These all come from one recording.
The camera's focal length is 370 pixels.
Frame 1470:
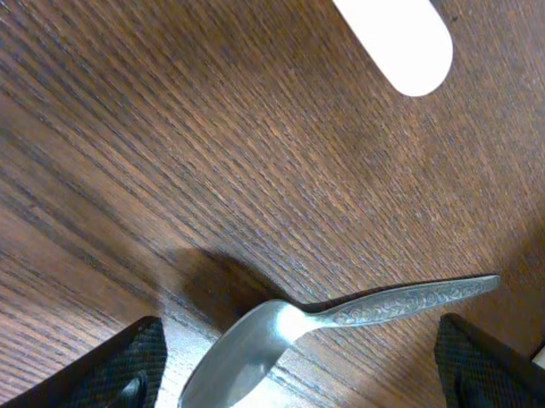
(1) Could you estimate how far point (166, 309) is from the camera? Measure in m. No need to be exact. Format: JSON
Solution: {"estimate_m": 0.10}
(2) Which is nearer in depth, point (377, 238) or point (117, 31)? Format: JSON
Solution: {"estimate": "point (117, 31)"}
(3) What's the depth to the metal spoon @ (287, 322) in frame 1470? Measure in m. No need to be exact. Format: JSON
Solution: {"estimate_m": 0.12}
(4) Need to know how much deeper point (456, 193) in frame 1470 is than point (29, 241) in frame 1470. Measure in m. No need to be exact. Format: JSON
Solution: {"estimate_m": 0.04}
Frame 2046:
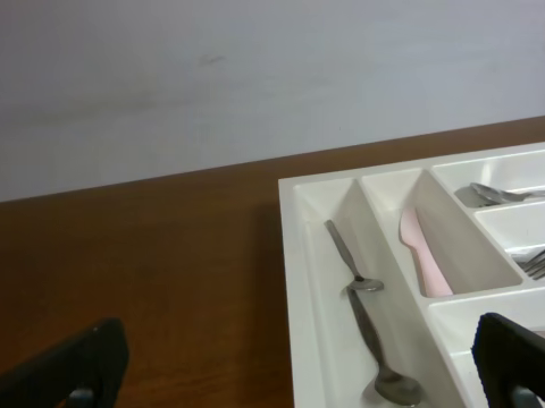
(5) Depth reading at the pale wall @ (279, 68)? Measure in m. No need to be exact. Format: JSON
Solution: {"estimate_m": 0.57}
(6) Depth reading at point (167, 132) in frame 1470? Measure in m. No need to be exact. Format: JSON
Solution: {"estimate_m": 0.09}
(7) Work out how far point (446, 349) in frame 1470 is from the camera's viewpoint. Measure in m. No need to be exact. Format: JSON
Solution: {"estimate_m": 0.09}
